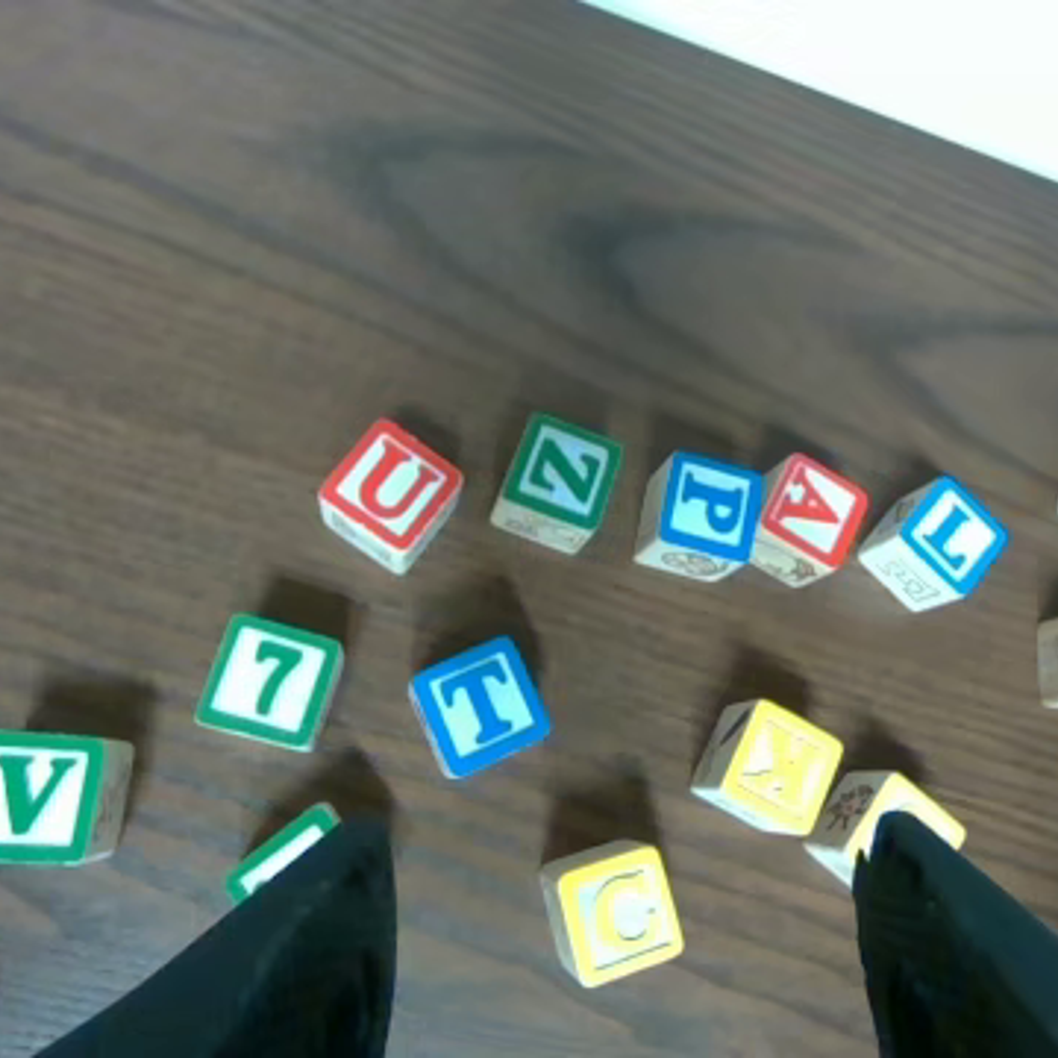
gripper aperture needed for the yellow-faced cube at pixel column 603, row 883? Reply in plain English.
I'd put it at 3.3 cm.
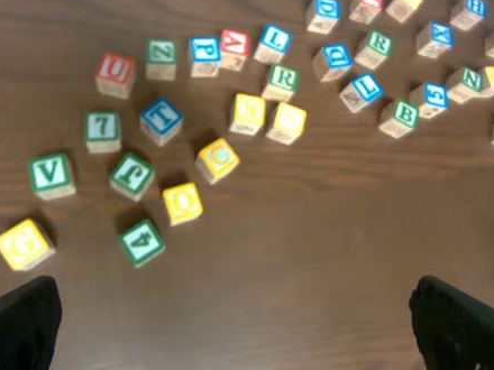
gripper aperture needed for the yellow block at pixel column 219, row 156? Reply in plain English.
I'd put it at 3.0 cm.
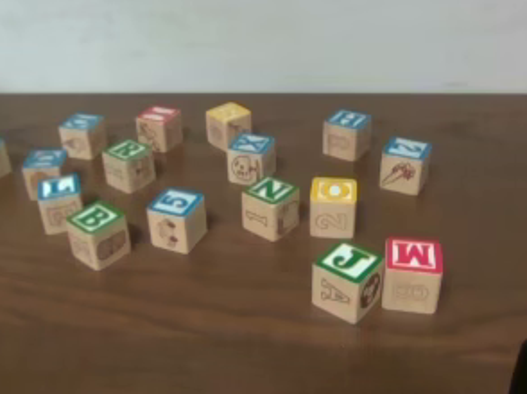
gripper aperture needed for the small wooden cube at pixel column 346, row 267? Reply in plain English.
I'd put it at 4.1 cm.
